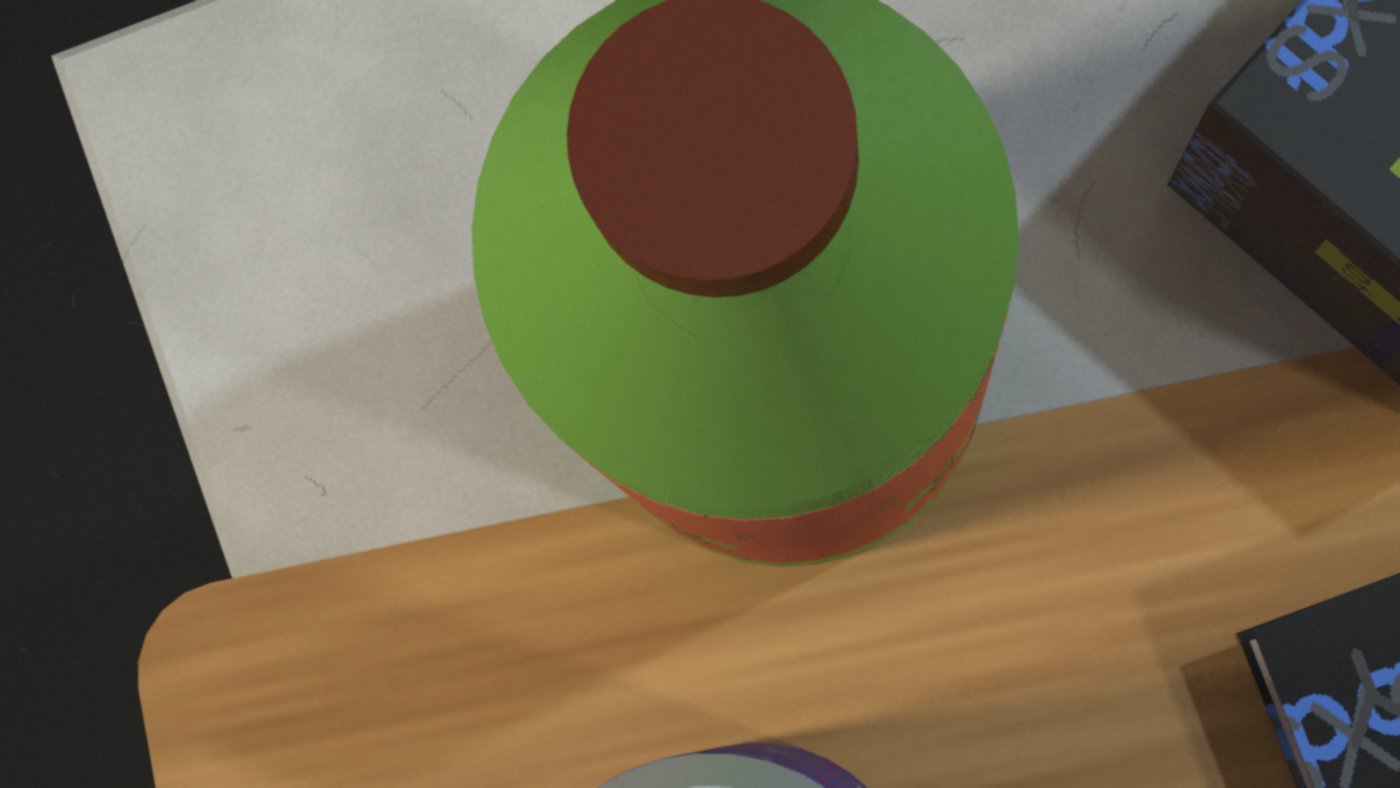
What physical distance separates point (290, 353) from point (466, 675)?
0.213 feet

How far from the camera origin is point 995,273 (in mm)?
354

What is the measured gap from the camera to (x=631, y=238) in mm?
298

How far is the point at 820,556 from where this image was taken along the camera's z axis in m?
0.48

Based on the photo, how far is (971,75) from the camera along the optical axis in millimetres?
509

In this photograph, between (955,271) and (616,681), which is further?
(616,681)

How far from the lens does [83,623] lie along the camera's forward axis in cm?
134.9

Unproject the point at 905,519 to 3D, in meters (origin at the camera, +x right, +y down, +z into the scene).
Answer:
(0.034, 0.021, 0.478)

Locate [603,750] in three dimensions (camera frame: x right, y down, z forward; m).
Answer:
(-0.017, 0.061, 0.500)

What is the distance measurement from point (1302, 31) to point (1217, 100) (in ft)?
0.05

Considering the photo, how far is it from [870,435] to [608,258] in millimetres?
44

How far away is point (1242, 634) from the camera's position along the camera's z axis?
1.620 ft

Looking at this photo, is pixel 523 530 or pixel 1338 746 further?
pixel 523 530

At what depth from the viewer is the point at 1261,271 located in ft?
1.65

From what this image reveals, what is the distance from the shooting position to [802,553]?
18.18 inches

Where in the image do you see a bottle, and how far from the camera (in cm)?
(754, 264), 29.7 cm

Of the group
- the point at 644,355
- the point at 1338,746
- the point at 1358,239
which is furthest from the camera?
the point at 1338,746

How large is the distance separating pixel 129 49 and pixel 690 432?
21.3cm
